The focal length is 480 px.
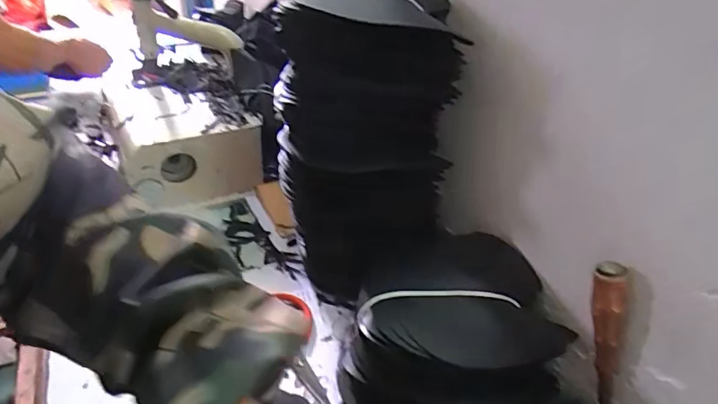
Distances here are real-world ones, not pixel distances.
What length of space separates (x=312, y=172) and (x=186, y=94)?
1.433ft

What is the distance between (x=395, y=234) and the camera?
2.071ft

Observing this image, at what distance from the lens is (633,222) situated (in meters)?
0.573

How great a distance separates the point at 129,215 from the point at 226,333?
0.099m

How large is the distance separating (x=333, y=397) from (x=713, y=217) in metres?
0.490

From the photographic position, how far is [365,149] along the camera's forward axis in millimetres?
575

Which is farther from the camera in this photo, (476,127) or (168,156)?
(168,156)

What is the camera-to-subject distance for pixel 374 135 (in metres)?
0.575

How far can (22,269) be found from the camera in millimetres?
290

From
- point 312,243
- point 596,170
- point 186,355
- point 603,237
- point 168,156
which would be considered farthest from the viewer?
point 168,156

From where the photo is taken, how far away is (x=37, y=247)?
28.4 cm

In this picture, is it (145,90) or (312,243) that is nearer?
(312,243)

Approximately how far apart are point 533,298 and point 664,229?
18.2cm

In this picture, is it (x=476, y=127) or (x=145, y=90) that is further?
(x=145, y=90)

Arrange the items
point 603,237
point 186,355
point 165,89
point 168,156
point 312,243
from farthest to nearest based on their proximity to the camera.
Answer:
point 165,89, point 168,156, point 312,243, point 603,237, point 186,355

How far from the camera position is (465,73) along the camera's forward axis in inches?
20.47

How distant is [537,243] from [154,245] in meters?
0.462

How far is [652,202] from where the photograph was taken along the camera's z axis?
556 millimetres

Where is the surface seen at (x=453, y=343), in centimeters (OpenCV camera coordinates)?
(10.3, 15.4, 52.5)

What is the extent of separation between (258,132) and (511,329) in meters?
0.508

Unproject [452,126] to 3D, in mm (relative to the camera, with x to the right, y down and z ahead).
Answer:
(112, -91, 569)

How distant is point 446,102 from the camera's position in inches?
21.20

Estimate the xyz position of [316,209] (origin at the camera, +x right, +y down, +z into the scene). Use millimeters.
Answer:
(-55, 9, 618)
